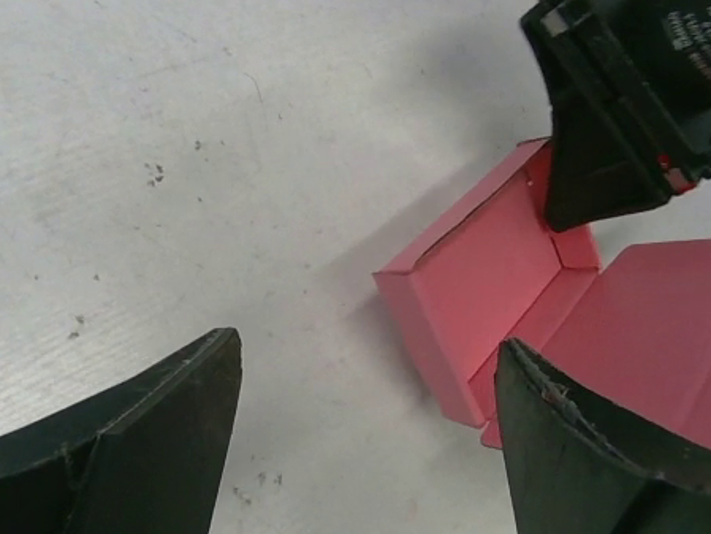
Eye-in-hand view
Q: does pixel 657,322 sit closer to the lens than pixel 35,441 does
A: no
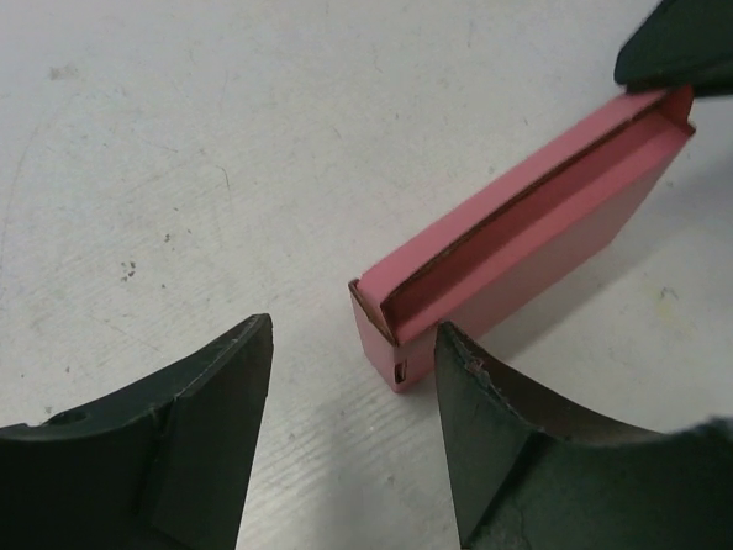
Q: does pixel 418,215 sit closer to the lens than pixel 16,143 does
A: yes
